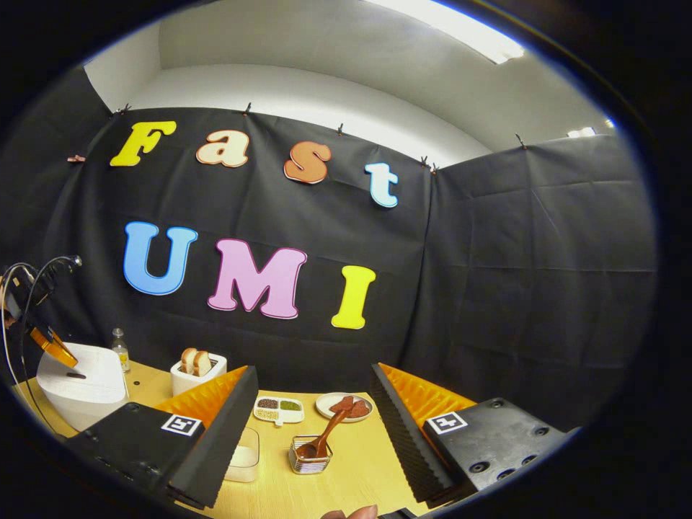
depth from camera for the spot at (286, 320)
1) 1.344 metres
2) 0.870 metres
2) 0.870 metres
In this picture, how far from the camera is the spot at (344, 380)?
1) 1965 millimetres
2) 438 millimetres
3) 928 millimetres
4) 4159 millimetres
3) 928 millimetres
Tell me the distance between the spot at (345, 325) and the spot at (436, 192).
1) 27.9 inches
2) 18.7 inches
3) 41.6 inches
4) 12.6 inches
3) 41.6 inches
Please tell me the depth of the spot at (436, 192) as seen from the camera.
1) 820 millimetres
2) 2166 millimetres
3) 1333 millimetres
3) 1333 millimetres
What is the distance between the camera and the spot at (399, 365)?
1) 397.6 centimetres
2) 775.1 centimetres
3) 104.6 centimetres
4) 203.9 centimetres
3) 104.6 centimetres
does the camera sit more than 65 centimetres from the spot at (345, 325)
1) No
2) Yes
2) Yes
